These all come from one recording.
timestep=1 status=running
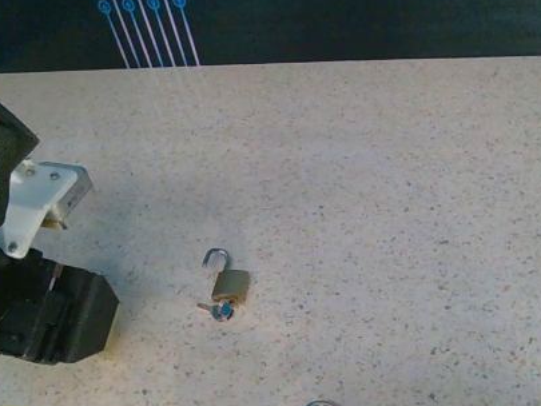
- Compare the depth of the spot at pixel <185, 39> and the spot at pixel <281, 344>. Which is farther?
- the spot at pixel <185, 39>
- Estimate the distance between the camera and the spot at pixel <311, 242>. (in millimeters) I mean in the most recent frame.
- 424 mm
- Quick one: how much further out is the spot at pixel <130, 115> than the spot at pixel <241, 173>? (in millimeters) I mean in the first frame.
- 131 mm
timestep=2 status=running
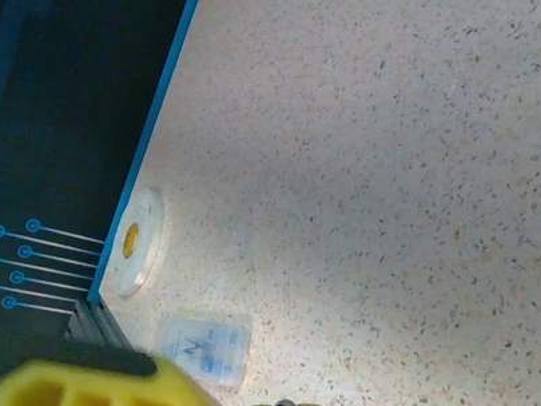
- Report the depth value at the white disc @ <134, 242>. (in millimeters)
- 580 mm
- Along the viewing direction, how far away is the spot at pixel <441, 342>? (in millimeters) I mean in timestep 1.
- 333 mm
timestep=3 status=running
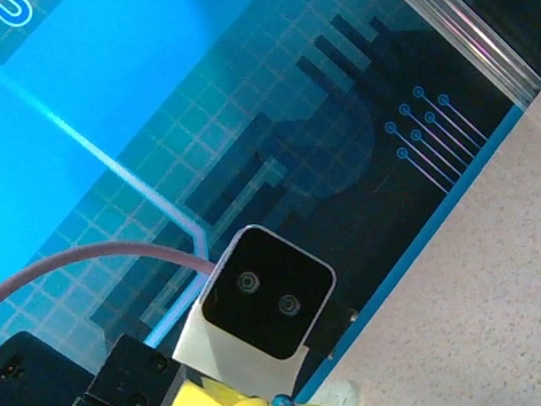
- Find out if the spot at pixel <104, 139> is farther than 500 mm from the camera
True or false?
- true
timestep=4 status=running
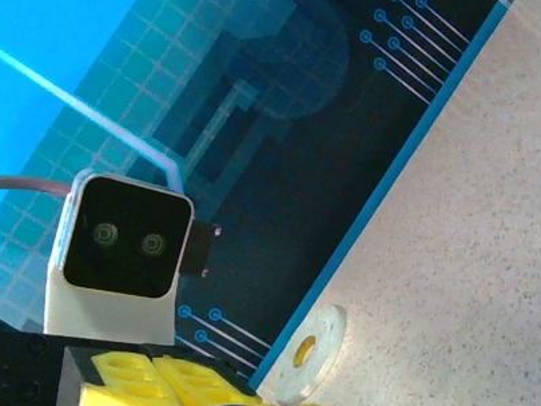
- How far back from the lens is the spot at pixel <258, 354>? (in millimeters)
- 749 mm
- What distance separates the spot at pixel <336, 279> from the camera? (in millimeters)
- 665 mm
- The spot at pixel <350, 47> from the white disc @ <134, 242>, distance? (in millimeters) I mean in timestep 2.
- 335 mm
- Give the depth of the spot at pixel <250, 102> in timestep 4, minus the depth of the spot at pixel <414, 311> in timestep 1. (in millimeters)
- 377 mm
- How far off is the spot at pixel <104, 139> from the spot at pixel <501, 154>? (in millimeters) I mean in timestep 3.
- 547 mm
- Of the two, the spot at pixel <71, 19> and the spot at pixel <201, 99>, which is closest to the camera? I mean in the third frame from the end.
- the spot at pixel <201, 99>
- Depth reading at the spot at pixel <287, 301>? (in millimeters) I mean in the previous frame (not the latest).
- 199 mm
